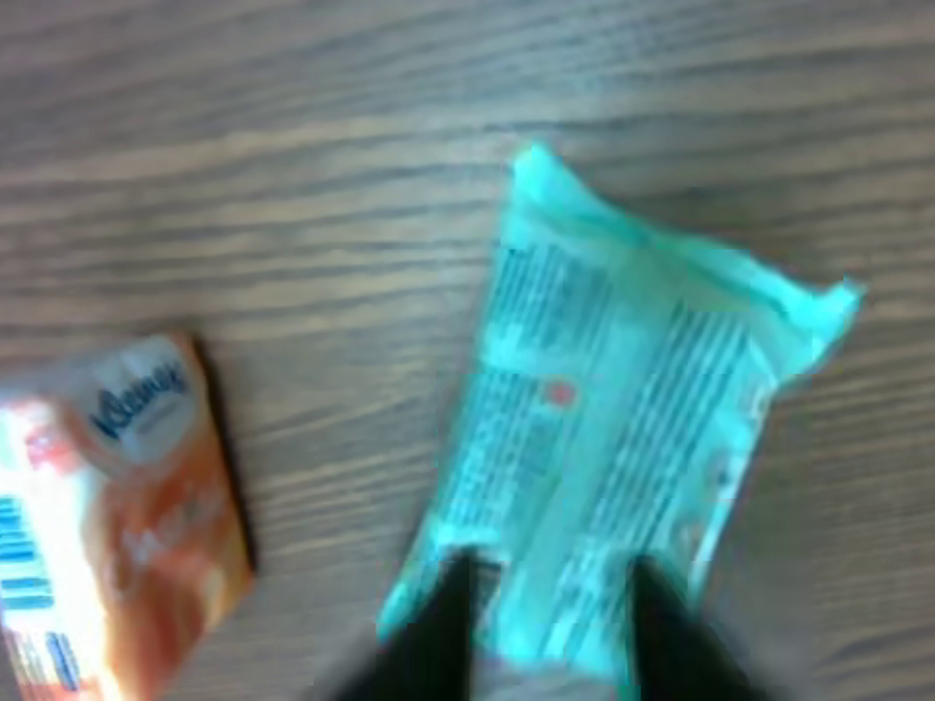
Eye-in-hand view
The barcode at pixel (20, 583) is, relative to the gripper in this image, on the left.
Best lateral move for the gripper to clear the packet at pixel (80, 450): right.
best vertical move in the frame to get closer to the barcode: down
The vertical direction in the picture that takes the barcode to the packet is up.
